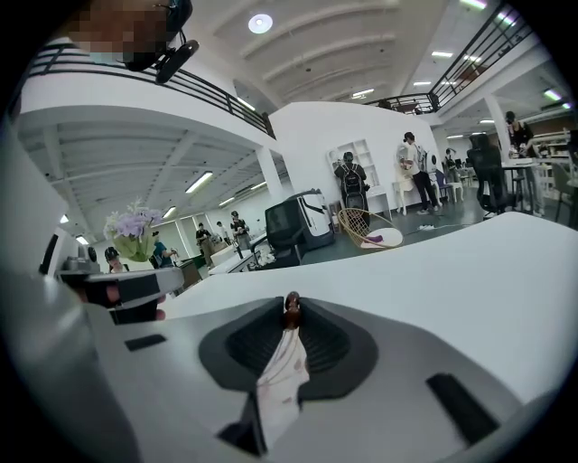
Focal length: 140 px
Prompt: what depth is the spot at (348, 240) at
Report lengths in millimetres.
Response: Around 2552 mm.

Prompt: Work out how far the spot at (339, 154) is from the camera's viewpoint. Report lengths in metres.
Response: Around 3.038 m.

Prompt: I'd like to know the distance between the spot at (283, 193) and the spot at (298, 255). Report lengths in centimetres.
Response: Around 219.9 cm.

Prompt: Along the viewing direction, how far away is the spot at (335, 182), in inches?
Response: Around 129.6 in.

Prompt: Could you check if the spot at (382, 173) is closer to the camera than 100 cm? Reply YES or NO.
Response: NO.

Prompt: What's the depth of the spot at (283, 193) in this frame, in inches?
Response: Around 123.4 in.

